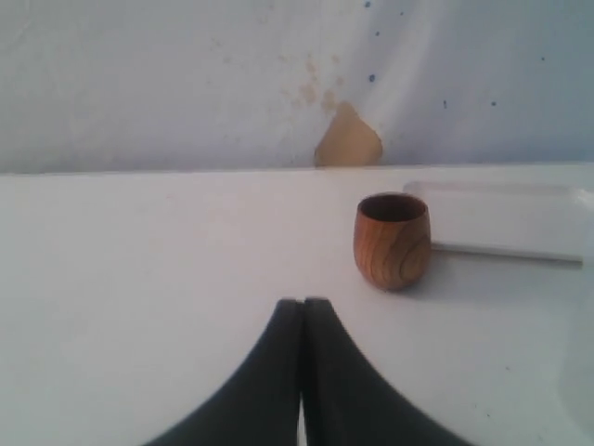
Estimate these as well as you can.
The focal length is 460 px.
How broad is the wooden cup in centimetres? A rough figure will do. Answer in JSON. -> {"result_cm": 7}
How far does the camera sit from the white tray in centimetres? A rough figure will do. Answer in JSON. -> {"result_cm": 53}
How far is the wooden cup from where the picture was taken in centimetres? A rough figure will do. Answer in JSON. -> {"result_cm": 40}
